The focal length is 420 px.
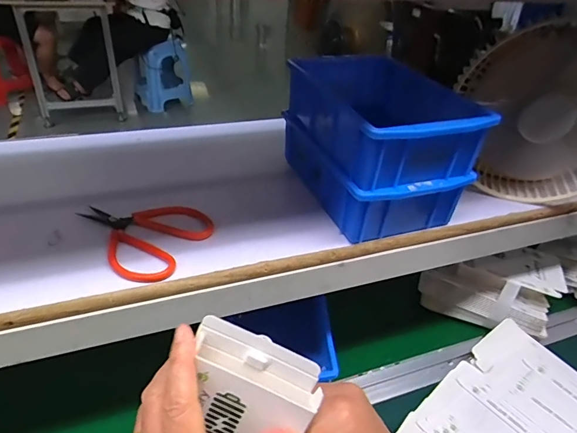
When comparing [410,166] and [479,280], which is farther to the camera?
[479,280]

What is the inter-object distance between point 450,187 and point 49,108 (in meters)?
2.738

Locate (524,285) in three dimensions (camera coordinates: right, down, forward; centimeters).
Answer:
(32.6, 9.5, 58.7)

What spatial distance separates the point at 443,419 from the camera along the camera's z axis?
0.491 meters

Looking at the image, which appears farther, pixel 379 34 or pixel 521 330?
pixel 379 34

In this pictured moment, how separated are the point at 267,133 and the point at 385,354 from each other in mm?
390

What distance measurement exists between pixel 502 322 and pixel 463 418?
16.5 cm

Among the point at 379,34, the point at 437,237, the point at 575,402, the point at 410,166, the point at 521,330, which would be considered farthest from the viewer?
the point at 379,34

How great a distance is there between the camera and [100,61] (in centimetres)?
250.5

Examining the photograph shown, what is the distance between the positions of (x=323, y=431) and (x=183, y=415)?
0.082m

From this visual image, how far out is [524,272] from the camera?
610mm

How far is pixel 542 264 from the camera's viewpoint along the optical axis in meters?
0.641

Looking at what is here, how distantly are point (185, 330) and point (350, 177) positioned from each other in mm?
206

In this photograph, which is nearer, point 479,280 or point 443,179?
point 443,179

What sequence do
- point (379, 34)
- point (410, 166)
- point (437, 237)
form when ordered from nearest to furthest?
1. point (410, 166)
2. point (437, 237)
3. point (379, 34)

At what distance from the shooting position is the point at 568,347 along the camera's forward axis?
2.089ft

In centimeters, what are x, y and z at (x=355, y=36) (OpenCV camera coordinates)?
(17.7, -47.4, 111.9)

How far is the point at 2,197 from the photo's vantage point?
0.543m

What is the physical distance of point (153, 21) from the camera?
254.2 centimetres

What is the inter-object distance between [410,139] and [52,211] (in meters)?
0.345

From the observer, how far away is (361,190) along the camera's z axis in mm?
373

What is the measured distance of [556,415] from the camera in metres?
0.478

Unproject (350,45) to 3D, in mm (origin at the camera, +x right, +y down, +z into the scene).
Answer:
(167, -463, 1146)
